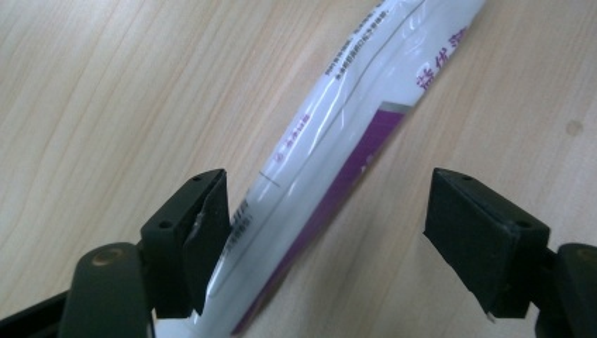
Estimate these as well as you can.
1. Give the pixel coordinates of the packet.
[331, 154]
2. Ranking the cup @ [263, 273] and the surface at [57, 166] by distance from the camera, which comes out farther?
Not visible
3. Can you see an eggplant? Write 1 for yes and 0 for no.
0
